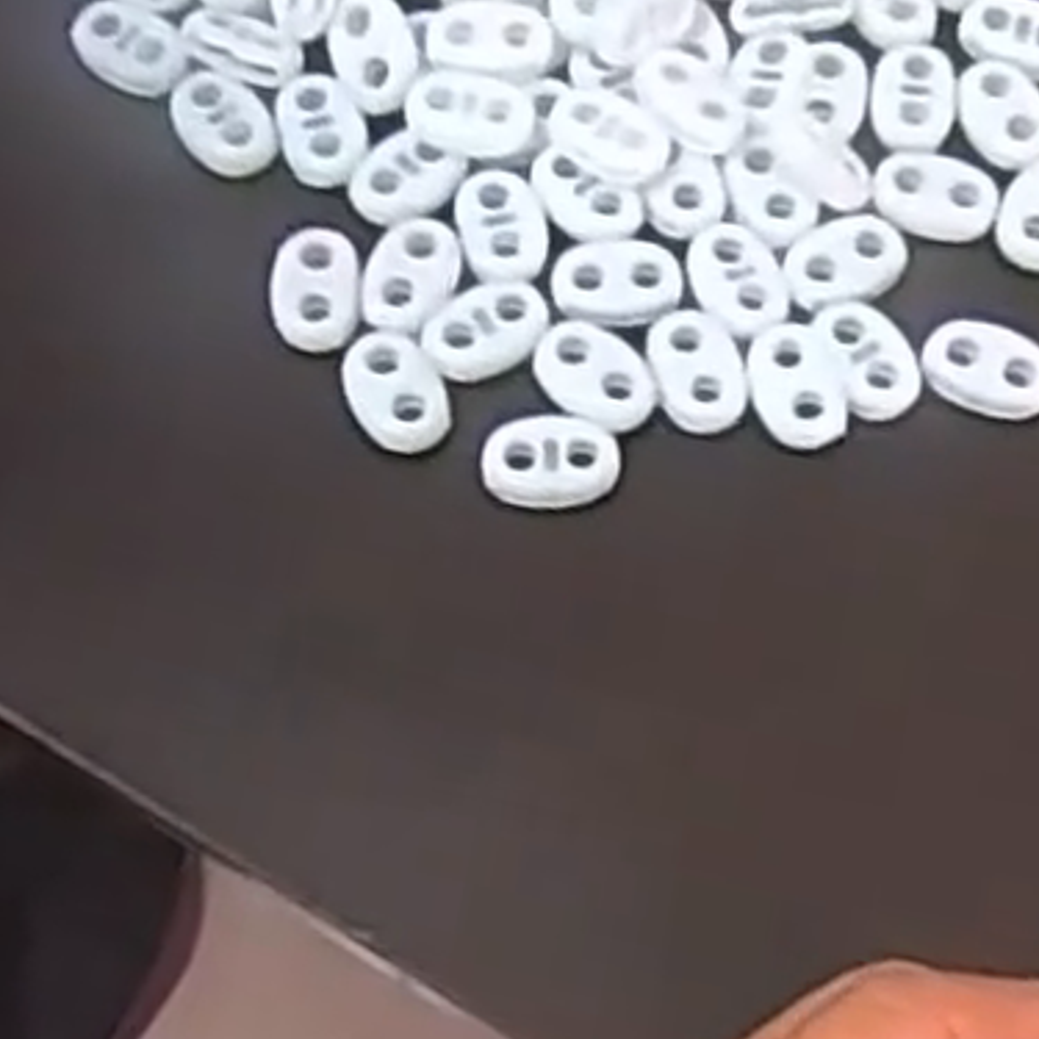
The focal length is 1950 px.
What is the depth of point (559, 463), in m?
0.322
